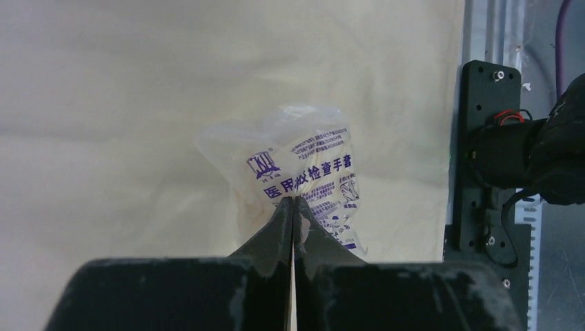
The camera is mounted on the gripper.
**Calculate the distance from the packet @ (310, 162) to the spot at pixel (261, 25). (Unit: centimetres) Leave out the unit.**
15.7

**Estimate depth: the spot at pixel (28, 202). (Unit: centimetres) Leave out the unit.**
21.1

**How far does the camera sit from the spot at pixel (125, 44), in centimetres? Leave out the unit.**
22.8

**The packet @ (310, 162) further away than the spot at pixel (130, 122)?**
No.

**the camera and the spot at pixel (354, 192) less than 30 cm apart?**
Yes.

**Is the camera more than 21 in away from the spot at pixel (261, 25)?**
No.

